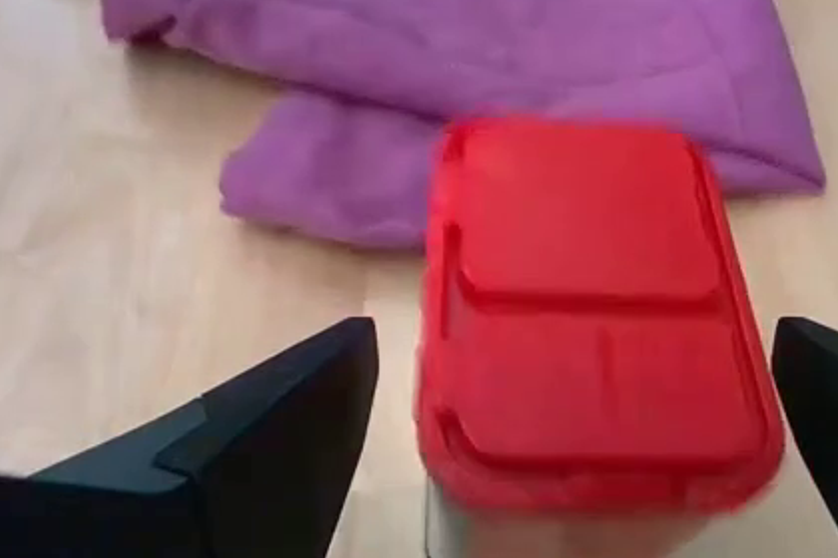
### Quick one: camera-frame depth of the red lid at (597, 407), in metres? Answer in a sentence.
The camera sees the red lid at (597, 407) at a depth of 0.081 meters.

